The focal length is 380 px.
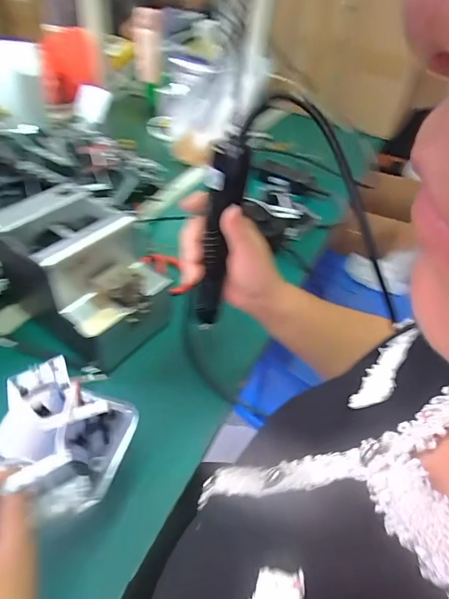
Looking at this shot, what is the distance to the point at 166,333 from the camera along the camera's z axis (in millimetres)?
517

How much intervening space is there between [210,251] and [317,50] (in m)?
1.127

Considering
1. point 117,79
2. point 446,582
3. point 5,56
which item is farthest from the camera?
point 117,79

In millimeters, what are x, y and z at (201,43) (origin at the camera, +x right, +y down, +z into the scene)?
(-64, -688, 1049)

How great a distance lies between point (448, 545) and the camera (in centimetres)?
12.9

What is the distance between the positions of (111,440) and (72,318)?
15.9 cm

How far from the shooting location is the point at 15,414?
0.355 m

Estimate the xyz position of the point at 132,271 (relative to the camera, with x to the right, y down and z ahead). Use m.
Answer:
(-0.115, -0.035, 0.477)

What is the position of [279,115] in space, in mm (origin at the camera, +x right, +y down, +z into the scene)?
(170, -568, 1201)

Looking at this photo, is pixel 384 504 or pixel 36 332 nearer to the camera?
pixel 384 504

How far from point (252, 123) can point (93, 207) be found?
0.845 m

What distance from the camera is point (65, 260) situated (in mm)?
403

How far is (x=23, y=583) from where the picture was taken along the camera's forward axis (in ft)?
0.768

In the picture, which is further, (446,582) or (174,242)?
(174,242)

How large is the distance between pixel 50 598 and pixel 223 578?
185 mm

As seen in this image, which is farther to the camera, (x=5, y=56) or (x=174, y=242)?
(x=5, y=56)

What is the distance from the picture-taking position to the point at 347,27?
126.0cm

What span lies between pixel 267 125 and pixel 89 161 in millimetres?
690

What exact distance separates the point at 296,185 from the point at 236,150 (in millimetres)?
525

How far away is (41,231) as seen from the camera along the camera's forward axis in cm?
45.4

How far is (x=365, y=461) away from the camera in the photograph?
0.187 metres

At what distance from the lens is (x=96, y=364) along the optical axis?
0.465 m

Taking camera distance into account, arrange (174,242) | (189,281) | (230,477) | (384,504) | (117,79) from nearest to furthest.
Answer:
(384,504), (230,477), (189,281), (174,242), (117,79)
